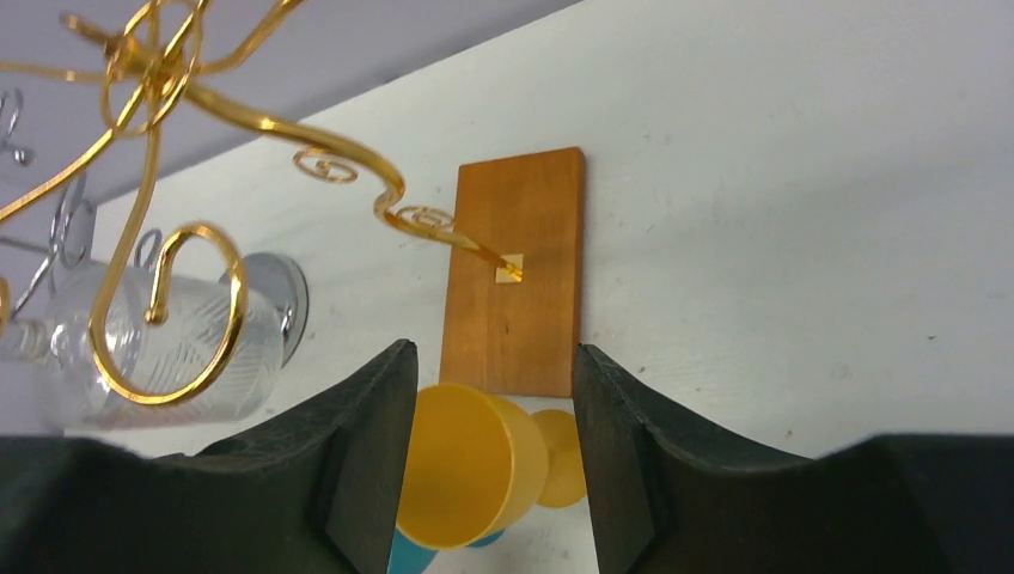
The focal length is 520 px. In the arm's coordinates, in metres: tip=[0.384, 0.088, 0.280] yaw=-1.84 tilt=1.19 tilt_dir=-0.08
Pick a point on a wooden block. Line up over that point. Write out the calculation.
Wooden block: pixel (512, 323)
Going straight down, the gripper lands at: (659, 400)
Offset right in the image ≈ -0.111 m
Offset up in the image ≈ 0.066 m
Image right, in the arm's axes = (cos(yaw), sin(yaw)) = (cos(-1.84), sin(-1.84)) = (-0.266, -0.964)
Image up, in the arm's axes = (-sin(yaw), cos(yaw)) = (0.964, -0.266)
Move = offset right × image right + offset up × image up = -0.111 × (-0.266, -0.964) + 0.066 × (0.964, -0.266) = (0.093, 0.089) m
Target = tip + move = (0.384, 0.088) + (0.093, 0.089) = (0.477, 0.177) m
Distance to move = √(0.093² + 0.089²) = 0.129 m
Lined up already (within 0.02 m)? 0.129 ≥ 0.02, so no
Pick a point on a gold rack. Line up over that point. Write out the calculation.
Gold rack: pixel (166, 66)
Going straight down, the gripper lands at: (659, 400)
Offset right in the image ≈ -0.112 m
Offset up in the image ≈ 0.105 m
Image right, in the arm's axes = (cos(yaw), sin(yaw)) = (cos(-1.84), sin(-1.84)) = (-0.266, -0.964)
Image up, in the arm's axes = (-sin(yaw), cos(yaw)) = (0.964, -0.266)
Move = offset right × image right + offset up × image up = -0.112 × (-0.266, -0.964) + 0.105 × (0.964, -0.266) = (0.131, 0.080) m
Target = tip + move = (0.384, 0.088) + (0.131, 0.080) = (0.515, 0.168) m
Distance to move = √(0.131² + 0.080²) = 0.153 m
Lined up already (within 0.02 m)? 0.153 ≥ 0.02, so no
